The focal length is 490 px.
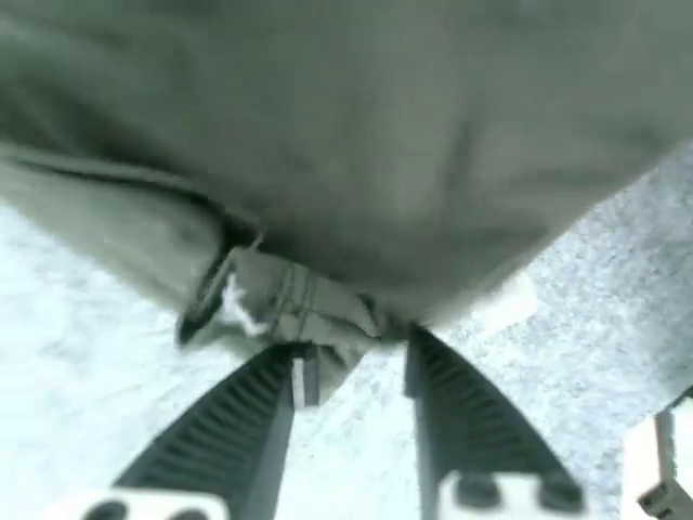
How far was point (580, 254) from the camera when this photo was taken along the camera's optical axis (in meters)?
0.189

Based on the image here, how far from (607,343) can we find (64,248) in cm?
21.6

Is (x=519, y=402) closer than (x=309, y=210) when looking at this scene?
No

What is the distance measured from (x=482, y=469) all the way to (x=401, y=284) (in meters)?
0.087

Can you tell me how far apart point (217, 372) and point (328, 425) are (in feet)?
0.181

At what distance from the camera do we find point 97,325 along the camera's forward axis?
19.0 centimetres

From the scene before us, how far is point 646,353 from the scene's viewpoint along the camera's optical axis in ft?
0.679

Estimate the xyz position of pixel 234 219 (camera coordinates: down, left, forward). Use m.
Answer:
(-0.013, 0.034, 0.153)

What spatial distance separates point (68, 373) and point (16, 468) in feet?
0.210

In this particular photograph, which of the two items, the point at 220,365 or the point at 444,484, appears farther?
the point at 220,365

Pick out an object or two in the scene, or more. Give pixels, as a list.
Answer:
- dark olive shirt (348,142)

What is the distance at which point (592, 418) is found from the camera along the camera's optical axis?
0.220 m

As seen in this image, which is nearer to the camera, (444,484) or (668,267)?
(444,484)

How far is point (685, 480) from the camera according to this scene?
0.777 ft

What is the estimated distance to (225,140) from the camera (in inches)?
5.60

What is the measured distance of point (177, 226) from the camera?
144 mm

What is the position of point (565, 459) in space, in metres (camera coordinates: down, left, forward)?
(0.093, -0.104, 0.230)

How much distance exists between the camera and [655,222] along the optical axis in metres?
0.185
